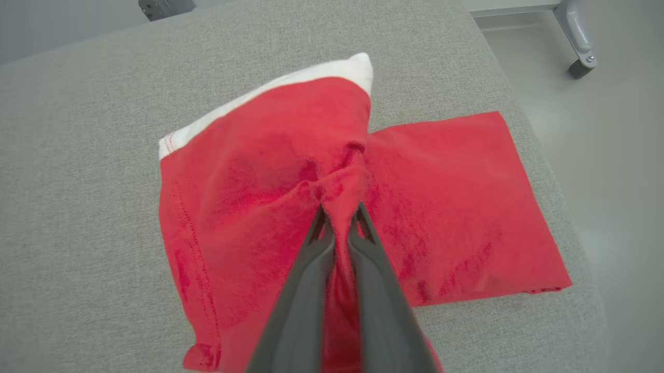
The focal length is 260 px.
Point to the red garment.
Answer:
[248,197]

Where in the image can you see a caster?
[579, 68]

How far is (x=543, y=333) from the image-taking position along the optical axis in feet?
0.621

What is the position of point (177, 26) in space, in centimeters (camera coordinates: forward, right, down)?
(26.8, -16.5, -17.1)

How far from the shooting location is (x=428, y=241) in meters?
0.177

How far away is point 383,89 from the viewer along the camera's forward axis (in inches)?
9.79

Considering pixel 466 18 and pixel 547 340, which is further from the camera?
pixel 466 18

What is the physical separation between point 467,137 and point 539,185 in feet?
0.246

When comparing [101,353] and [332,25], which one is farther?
[332,25]

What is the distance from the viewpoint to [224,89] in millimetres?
242

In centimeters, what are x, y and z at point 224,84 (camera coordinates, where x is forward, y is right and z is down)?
(24.4, -10.1, -9.7)

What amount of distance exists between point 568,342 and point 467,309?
8.2cm

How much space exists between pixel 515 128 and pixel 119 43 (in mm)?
406

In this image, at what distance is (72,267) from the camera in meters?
0.197

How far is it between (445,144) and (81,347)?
0.331m

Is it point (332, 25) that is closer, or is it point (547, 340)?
point (547, 340)

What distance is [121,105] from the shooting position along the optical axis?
0.236 metres

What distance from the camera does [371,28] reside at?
0.273 metres

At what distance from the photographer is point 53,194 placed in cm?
21.2
